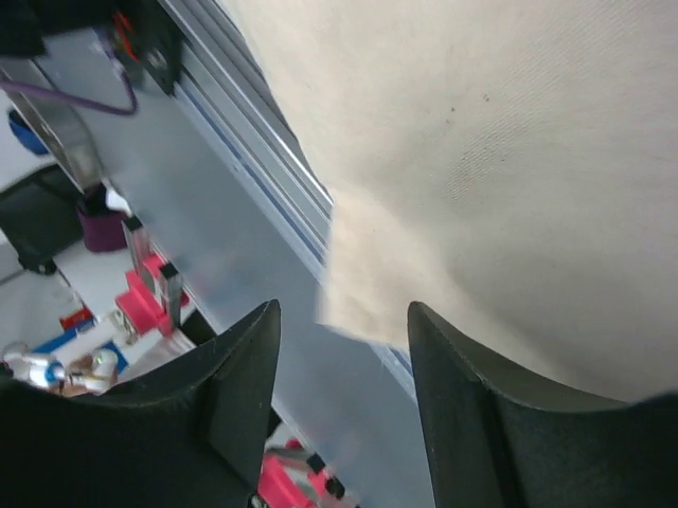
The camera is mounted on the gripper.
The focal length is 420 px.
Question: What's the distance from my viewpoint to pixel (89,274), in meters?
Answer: From the lens, pixel (89,274) is about 2.163 meters away.

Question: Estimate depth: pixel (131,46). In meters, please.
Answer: Pixel (131,46) sits 0.360 meters from the camera.

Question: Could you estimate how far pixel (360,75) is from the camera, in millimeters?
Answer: From the lens, pixel (360,75) is about 115 millimeters away.

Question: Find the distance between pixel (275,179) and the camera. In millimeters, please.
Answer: From the viewpoint of this photo, pixel (275,179) is 321 millimeters away.

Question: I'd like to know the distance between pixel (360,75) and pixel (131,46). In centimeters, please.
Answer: Pixel (360,75) and pixel (131,46) are 33.9 centimeters apart.

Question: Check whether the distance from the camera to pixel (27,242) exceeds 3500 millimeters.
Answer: No.

